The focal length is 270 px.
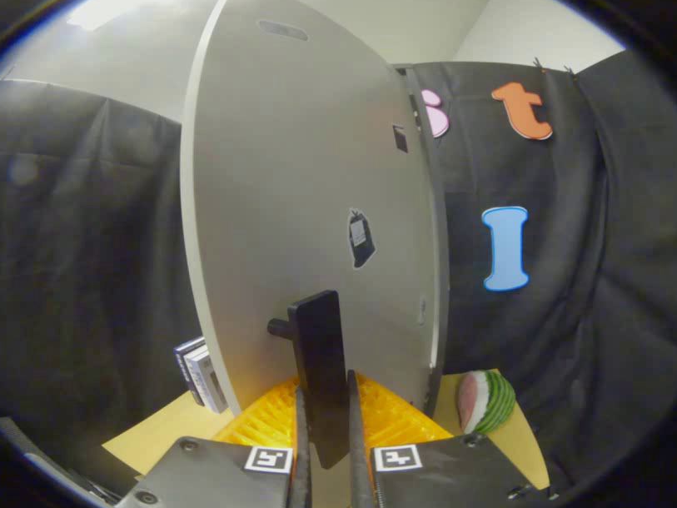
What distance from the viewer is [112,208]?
0.686 m

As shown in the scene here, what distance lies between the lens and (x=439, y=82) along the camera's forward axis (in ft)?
2.167

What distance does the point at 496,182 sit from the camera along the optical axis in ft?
2.209

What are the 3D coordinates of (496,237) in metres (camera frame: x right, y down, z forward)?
(0.466, -0.060, 0.708)

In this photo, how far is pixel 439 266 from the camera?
370mm

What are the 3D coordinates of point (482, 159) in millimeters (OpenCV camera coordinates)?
(420, -321, 674)

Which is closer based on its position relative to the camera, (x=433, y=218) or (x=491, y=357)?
(x=433, y=218)

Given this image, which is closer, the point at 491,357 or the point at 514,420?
the point at 514,420

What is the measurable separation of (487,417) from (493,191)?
693 millimetres

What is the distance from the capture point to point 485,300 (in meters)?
0.758

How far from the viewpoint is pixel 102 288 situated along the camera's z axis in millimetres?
637

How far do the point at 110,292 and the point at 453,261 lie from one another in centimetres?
111.8

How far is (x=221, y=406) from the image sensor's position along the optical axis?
2.169ft

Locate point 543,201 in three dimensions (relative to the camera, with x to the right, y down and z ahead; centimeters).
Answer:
(59.5, -18.2, 61.7)

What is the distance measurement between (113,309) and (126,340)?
5.14 inches

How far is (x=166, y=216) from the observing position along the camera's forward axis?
0.891m

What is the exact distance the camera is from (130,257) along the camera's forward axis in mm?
748

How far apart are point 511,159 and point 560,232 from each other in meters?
0.284

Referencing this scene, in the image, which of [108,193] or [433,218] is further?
[108,193]

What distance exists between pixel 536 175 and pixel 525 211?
0.134 m

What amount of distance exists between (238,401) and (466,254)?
788 millimetres
